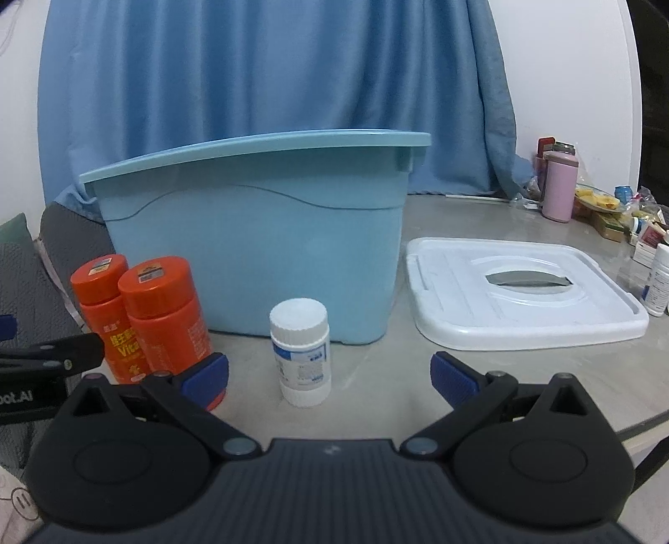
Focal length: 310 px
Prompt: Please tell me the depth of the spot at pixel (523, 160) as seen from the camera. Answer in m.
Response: approximately 0.712 m

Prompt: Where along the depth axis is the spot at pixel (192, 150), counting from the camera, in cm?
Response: approximately 18.0 cm

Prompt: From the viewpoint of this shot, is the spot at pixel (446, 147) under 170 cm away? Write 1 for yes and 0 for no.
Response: 1

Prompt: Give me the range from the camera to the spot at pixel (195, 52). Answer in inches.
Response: approximately 24.8 in

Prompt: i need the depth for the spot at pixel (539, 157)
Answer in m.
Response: approximately 0.755 m

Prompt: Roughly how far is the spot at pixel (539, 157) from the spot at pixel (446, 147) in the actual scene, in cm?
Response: approximately 33.1 cm

